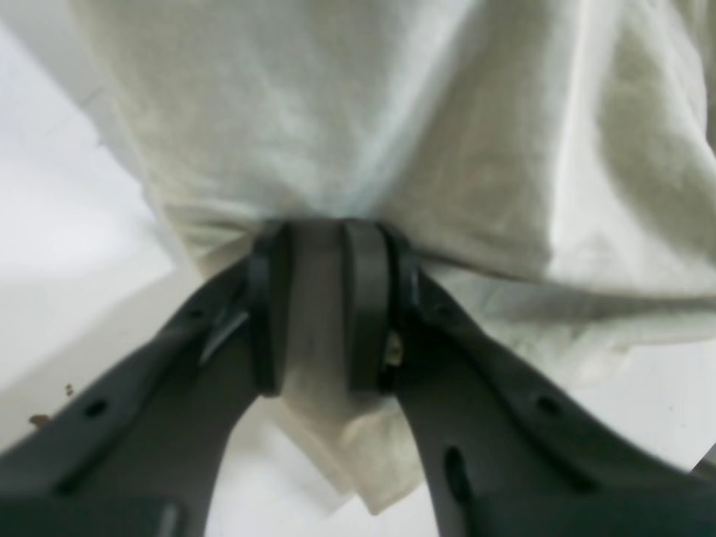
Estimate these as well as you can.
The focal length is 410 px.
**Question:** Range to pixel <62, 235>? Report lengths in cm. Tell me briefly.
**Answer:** The photo places pixel <62, 235> at a depth of 9.9 centimetres.

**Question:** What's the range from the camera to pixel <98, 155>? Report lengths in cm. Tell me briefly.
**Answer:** Looking through the camera, pixel <98, 155> is about 10.0 centimetres away.

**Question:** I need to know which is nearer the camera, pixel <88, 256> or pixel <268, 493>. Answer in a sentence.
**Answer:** Between pixel <88, 256> and pixel <268, 493>, the one that comes first in depth is pixel <88, 256>.

